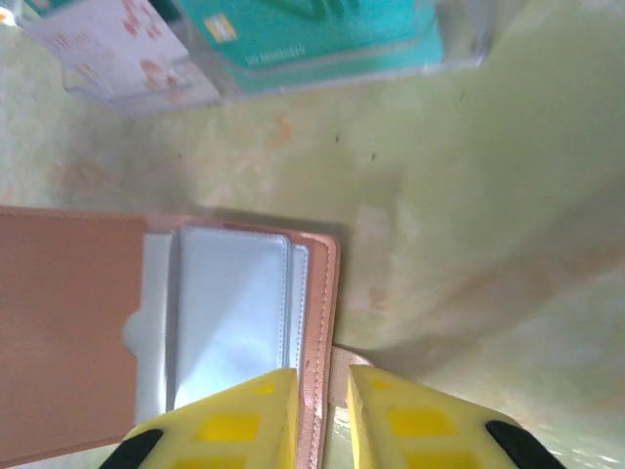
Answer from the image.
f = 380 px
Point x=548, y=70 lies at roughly 10.5 centimeters from the camera.
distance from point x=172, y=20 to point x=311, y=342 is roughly 13.4 centimeters
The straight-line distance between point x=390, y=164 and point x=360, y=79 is 3.3 centimeters.
